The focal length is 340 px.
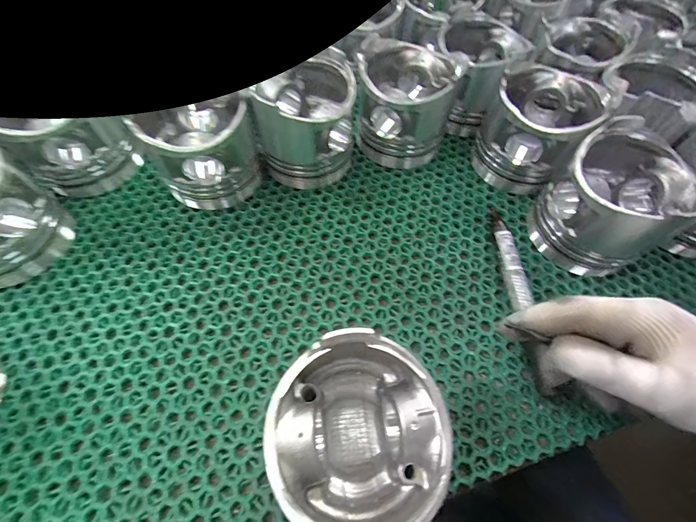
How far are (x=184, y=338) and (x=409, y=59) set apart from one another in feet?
1.046

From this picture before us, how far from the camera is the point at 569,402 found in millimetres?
239

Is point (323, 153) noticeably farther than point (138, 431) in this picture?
Yes

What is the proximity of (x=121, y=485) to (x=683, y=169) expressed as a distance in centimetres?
44.3

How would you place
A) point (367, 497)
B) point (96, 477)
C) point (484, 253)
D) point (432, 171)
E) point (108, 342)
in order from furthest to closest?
1. point (432, 171)
2. point (484, 253)
3. point (108, 342)
4. point (96, 477)
5. point (367, 497)

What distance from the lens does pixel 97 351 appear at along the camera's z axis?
0.247 metres

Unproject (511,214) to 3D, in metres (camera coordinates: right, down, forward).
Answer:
(0.154, -0.044, 0.316)

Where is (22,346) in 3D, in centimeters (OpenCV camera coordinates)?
(-24.1, 6.3, 24.8)

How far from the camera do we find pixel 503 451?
0.738ft

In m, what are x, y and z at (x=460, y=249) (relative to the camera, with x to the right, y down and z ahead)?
(0.100, -0.010, 0.297)

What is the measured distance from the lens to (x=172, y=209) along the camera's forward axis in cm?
31.0

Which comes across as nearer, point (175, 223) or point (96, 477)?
point (96, 477)

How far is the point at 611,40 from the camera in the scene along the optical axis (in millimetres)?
338

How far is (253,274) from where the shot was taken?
0.281 meters

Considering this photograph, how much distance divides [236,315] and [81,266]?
142 millimetres

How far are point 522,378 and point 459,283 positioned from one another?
8.4cm

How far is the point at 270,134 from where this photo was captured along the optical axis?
0.289 metres

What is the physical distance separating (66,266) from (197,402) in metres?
0.167

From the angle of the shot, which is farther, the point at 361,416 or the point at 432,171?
the point at 432,171

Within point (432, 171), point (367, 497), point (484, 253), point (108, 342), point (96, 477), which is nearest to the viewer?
point (367, 497)

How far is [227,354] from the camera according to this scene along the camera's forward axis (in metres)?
0.249

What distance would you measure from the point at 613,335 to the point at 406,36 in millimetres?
349

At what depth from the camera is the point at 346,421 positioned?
0.219m
